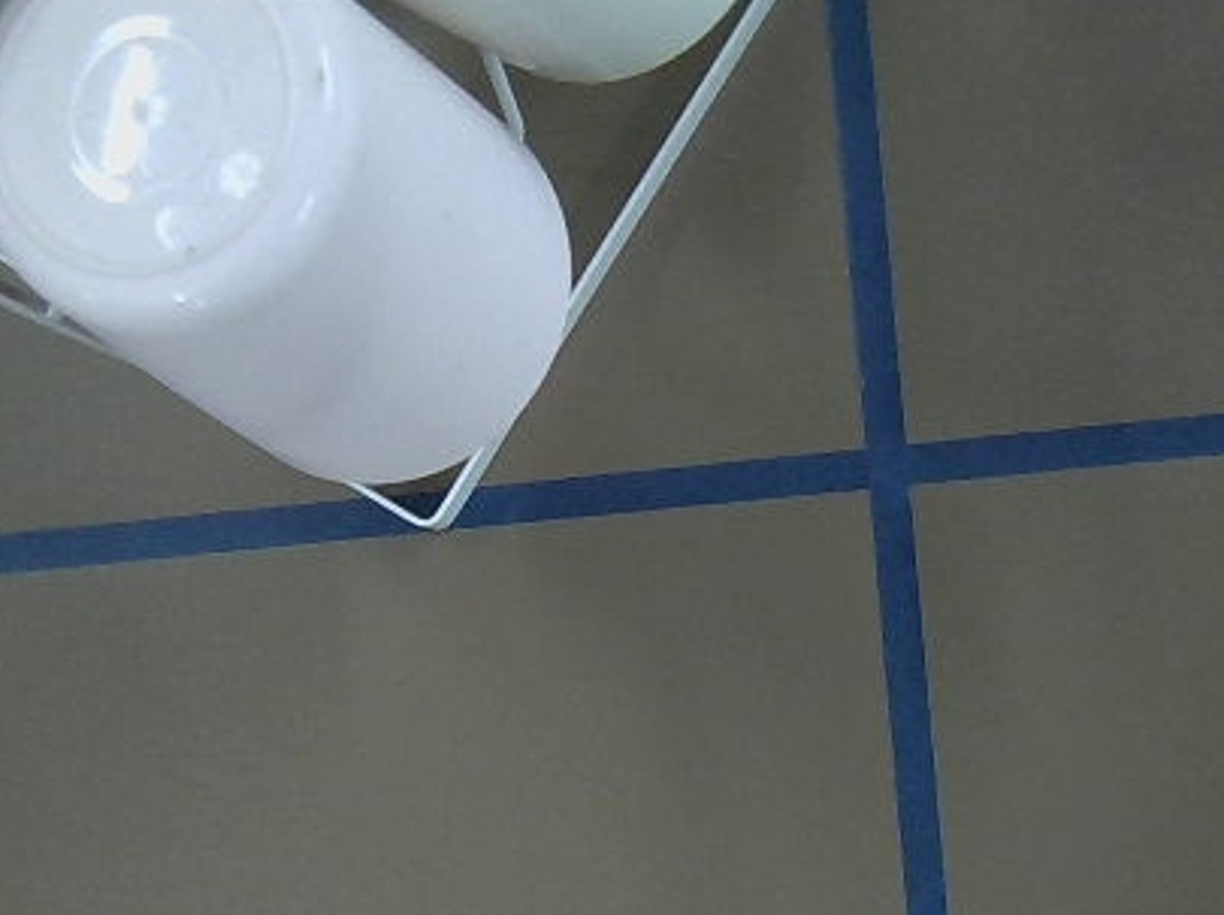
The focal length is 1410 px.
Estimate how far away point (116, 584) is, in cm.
35.0
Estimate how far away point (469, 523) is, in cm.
34.5
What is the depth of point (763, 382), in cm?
34.1
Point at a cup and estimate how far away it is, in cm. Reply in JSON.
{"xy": [228, 170], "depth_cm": 19.0}
